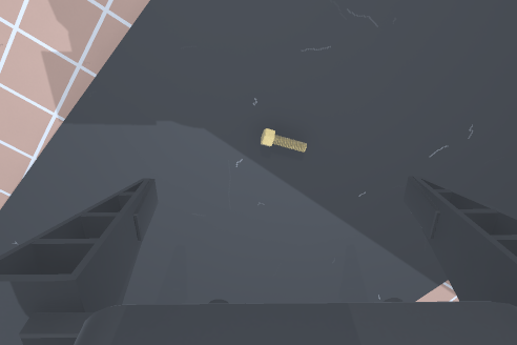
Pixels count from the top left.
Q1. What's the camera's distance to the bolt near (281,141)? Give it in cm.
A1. 17.4 cm.

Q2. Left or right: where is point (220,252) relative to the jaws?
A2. Left.

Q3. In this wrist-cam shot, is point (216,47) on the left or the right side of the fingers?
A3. Left.

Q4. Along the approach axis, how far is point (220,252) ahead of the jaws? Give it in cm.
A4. 5.4 cm.

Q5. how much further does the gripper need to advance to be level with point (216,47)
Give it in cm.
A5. 5.3 cm.

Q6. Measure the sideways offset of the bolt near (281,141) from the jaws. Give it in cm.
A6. Right by 0.4 cm.

